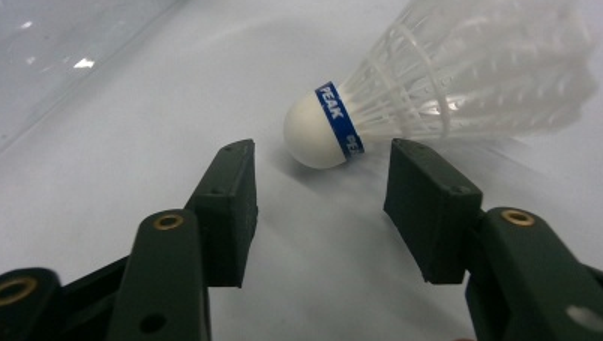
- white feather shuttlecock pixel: (x=432, y=83)
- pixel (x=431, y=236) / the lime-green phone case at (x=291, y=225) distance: can't see any lime-green phone case
